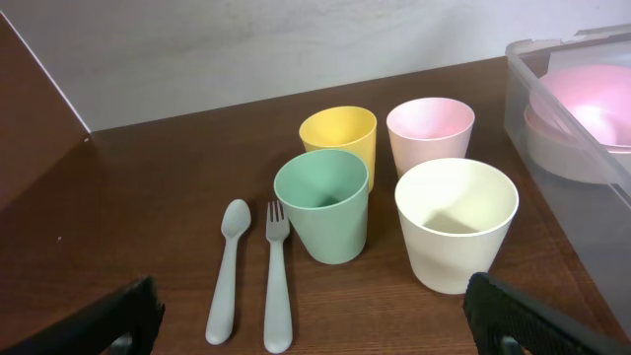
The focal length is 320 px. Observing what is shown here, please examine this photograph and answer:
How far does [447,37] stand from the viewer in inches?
21.65

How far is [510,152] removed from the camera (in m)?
0.361

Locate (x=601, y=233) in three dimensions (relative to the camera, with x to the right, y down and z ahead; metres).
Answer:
(0.185, 0.036, 0.206)

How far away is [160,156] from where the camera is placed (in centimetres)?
53.6

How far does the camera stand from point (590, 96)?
0.334 meters

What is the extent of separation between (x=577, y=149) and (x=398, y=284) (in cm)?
16.1

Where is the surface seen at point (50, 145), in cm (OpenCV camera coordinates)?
(-50.6, -6.3, 60.2)

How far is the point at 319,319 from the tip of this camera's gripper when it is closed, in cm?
17.9

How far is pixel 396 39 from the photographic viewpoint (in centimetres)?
55.6

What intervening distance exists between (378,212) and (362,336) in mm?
130

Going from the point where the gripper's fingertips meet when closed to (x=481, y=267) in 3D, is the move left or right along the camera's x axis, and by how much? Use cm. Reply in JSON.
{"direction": "right", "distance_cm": 11.4}

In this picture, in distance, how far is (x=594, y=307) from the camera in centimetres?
22.1

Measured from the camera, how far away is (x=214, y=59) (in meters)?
0.590

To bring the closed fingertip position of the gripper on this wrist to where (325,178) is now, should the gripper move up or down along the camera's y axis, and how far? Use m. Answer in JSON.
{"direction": "up", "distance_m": 0.033}

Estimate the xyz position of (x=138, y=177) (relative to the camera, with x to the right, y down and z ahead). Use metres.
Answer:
(-0.277, -0.001, 0.495)

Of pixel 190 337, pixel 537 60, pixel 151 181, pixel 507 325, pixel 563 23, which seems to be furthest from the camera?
pixel 563 23

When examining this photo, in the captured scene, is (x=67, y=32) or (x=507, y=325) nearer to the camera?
(x=507, y=325)

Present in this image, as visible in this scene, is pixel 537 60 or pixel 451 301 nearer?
pixel 451 301

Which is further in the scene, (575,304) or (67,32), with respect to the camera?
(67,32)

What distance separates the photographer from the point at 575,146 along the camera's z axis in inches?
8.52

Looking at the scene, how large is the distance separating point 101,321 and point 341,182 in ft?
0.803

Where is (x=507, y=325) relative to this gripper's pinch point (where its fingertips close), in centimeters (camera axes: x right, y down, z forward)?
(4.7, 0.2, -1.9)

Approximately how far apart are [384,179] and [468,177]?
0.445 feet

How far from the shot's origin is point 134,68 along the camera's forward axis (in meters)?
0.605

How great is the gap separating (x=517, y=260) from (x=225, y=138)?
44.1 centimetres

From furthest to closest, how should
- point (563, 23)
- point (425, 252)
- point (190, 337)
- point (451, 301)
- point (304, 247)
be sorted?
point (563, 23) > point (304, 247) > point (190, 337) > point (451, 301) > point (425, 252)

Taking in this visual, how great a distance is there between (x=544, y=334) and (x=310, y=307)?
22.2 centimetres
